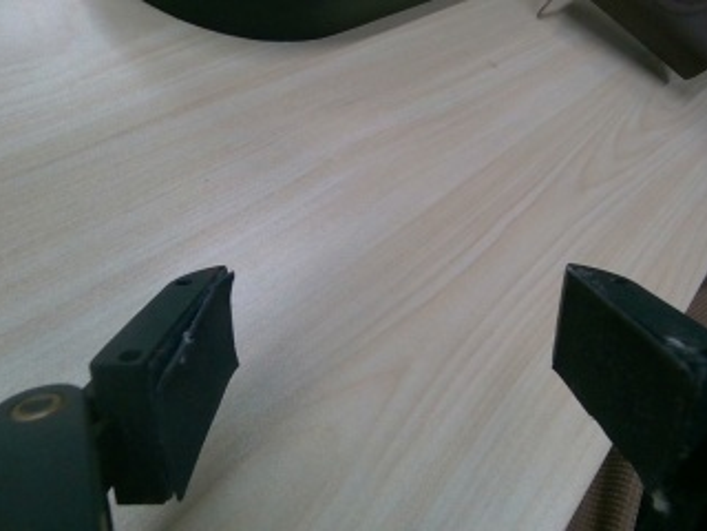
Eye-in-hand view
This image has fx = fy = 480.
Input: What's the distance from my viewpoint to the pouch @ (677, 29)? [cm]
Output: 28.3
Input: From the camera's point of view, is pixel (496, 224) or pixel (537, 155) farther away?
Output: pixel (537, 155)
Input: Say which is nearer to the lens: pixel (560, 465) or pixel (401, 100).
Output: pixel (560, 465)
Input: For this image, determine the depth of pixel (387, 107). [cm]
Output: 21.3
Input: camera to pixel (668, 286) distance pls
[cm]
Output: 22.0
Input: What's the depth to pixel (401, 65)? [cm]
Output: 22.9
Input: Find the real distance, not the image one, between the pouch @ (677, 29) and pixel (560, 465). [cm]
Output: 26.9
